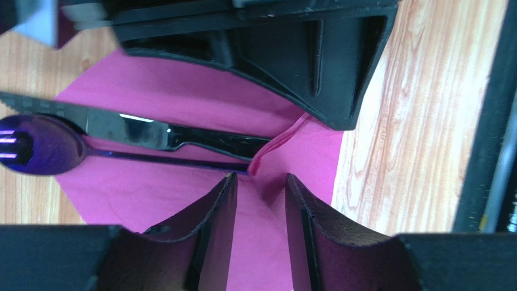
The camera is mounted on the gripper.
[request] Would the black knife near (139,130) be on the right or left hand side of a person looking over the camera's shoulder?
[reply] left
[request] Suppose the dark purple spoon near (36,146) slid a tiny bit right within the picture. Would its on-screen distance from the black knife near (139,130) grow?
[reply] no
